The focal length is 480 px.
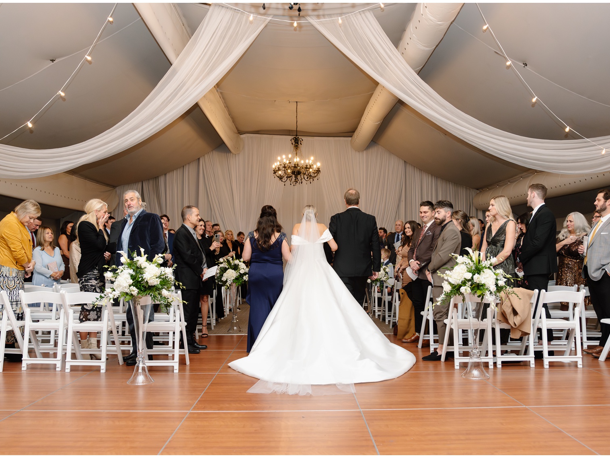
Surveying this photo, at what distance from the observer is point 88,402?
10.9ft

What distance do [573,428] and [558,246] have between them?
4.14 m

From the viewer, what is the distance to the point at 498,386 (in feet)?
12.1

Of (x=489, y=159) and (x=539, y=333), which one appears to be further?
(x=489, y=159)

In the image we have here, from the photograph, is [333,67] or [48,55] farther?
[333,67]

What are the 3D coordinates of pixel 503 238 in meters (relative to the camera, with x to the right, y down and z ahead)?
(2.01, 0.09, 4.80)

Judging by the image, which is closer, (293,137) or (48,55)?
(48,55)

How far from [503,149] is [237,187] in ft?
30.8

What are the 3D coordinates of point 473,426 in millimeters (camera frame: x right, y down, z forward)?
(985, 1152, 2777)

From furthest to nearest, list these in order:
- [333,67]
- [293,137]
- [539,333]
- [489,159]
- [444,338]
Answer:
1. [293,137]
2. [489,159]
3. [333,67]
4. [539,333]
5. [444,338]

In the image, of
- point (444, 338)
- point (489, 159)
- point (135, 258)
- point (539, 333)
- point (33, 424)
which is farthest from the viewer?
point (489, 159)

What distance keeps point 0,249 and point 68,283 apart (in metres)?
1.83

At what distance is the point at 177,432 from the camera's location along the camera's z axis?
272cm

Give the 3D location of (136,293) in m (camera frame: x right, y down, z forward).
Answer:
(-1.34, 0.52, 3.87)

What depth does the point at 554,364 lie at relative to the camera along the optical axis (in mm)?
4612

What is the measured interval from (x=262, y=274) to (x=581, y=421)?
3.23 m

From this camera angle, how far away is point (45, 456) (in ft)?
7.85

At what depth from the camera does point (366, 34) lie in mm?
4697

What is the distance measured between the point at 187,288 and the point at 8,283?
175 cm

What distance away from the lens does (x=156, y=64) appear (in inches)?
309

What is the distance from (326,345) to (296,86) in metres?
6.50

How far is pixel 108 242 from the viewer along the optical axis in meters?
5.96

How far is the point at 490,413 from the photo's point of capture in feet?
9.88
